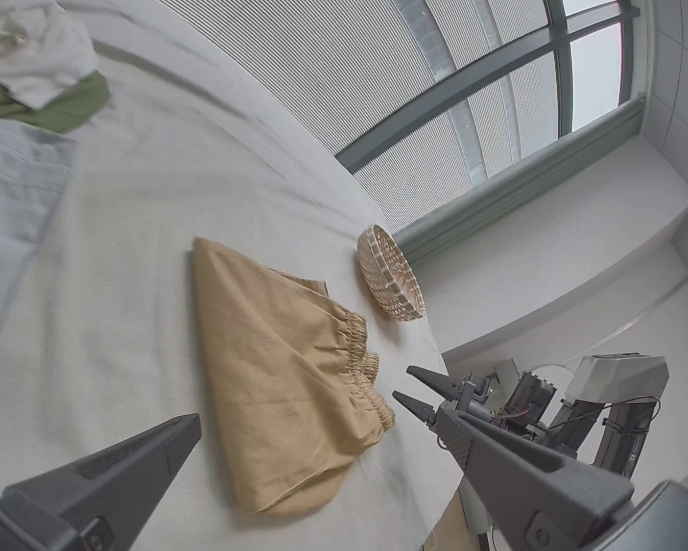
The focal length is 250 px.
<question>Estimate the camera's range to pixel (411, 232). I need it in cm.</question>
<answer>I'd estimate 180.4cm.</answer>
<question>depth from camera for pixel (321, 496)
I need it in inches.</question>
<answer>About 7.5in.</answer>
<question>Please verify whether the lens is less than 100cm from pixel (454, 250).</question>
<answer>No.</answer>
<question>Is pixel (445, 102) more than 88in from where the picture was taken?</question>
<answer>No.</answer>
